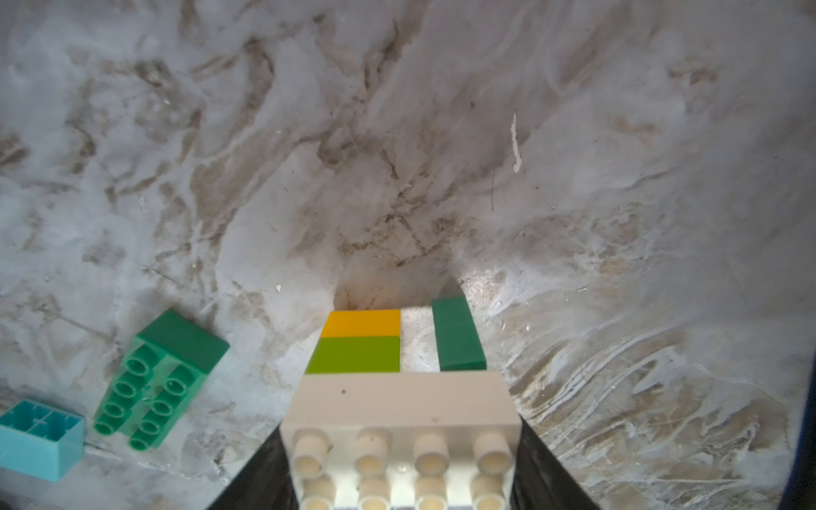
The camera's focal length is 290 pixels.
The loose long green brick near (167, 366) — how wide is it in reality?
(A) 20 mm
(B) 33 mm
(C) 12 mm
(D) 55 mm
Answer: B
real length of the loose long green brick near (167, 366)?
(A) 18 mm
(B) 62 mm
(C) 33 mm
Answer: B
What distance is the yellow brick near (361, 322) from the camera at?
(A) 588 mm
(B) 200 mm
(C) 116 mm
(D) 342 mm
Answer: C
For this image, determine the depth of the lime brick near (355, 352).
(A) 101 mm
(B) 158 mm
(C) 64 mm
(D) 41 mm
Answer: A
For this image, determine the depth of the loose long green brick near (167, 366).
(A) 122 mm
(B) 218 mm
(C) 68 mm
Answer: A
